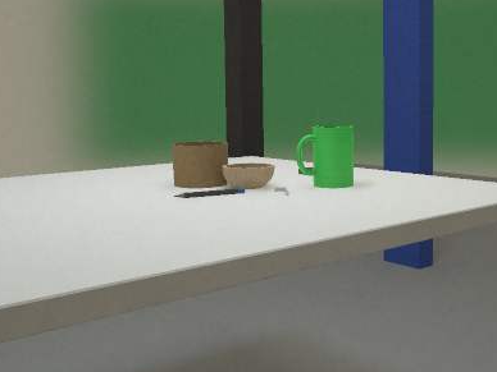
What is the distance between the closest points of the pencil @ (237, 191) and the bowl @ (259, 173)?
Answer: approximately 2.7 cm
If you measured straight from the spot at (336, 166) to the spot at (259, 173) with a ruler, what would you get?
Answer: approximately 13.4 cm
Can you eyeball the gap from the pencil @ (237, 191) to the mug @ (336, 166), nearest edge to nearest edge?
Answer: approximately 11.0 cm
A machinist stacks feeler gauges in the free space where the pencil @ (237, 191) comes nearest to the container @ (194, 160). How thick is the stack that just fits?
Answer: approximately 8.6 cm
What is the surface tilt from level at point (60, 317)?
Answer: approximately 90 degrees
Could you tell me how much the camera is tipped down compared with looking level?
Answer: approximately 8 degrees
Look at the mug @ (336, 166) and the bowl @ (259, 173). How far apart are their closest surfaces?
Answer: approximately 4.2 cm
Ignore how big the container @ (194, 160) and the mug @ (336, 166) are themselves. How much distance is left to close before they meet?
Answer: approximately 13.5 cm
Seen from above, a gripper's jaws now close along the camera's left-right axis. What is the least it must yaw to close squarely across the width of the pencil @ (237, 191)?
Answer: approximately 67 degrees
